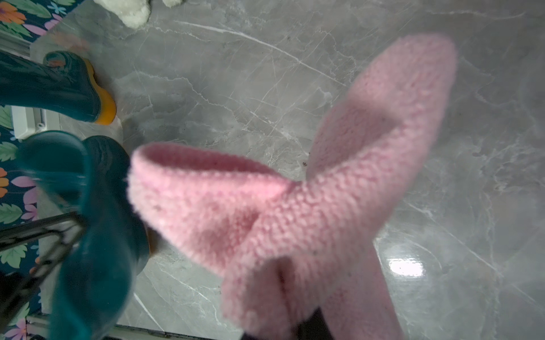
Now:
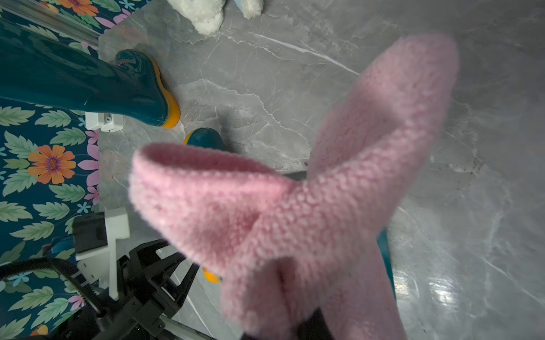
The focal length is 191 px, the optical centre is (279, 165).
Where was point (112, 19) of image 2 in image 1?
[43, 25]
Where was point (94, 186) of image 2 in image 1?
[34, 204]
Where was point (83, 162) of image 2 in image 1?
[17, 178]
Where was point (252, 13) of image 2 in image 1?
[172, 1]
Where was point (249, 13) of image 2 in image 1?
[169, 1]
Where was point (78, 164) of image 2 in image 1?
[12, 181]
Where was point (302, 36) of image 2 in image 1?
[220, 18]
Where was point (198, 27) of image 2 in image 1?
[125, 20]
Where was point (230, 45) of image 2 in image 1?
[159, 35]
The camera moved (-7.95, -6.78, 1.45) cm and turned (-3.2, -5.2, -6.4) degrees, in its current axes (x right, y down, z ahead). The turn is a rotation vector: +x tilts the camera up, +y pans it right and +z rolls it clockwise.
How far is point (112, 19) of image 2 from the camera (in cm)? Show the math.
Same point in image 1: (43, 25)
Lens distortion: small, but non-square pixels can throw off triangulation
Depth ≈ 54.2 cm
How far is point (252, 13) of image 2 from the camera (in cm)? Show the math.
Same point in image 1: (172, 1)
Lens distortion: small, but non-square pixels can throw off triangulation
Depth ≈ 31.1 cm
